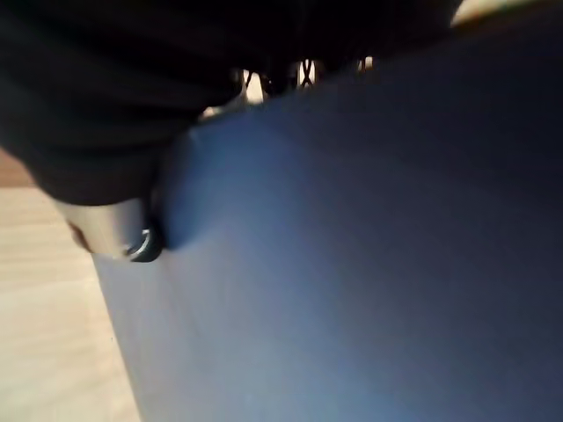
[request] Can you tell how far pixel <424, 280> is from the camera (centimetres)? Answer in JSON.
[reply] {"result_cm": 4.3}
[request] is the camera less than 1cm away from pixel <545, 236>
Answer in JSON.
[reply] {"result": false}
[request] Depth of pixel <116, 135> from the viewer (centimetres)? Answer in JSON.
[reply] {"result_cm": 7.5}
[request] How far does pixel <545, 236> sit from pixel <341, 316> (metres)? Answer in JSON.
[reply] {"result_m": 0.040}
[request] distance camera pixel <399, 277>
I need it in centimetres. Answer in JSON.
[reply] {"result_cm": 4.6}
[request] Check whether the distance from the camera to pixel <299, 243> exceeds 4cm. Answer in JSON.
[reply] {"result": true}
